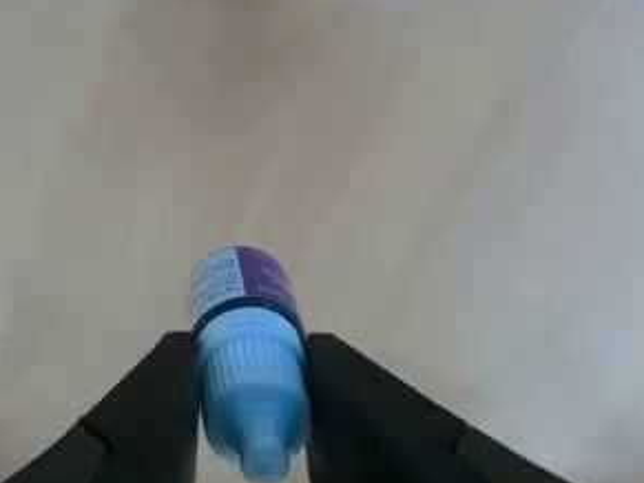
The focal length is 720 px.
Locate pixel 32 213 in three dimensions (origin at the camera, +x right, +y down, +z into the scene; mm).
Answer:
(-73, -7, 170)

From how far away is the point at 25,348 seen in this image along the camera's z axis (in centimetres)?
18.8

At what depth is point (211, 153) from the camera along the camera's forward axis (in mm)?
174

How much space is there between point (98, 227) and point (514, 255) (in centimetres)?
11.3

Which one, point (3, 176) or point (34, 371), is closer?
point (3, 176)

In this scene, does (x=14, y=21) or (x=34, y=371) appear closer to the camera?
(x=14, y=21)

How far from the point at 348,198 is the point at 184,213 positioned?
0.04 m

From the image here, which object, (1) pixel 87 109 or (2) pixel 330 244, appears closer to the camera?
(1) pixel 87 109

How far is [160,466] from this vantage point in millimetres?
64

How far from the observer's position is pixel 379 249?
0.20m

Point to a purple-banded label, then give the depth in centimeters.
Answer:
(264, 280), 11.3 centimeters

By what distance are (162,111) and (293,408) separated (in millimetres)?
97

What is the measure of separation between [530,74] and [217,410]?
128mm

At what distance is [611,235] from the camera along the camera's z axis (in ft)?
0.70

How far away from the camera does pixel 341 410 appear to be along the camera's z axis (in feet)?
0.27

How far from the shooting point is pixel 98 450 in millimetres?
66

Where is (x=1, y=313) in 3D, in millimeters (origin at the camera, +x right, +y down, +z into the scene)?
(-86, 20, 181)

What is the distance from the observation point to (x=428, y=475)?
67 millimetres
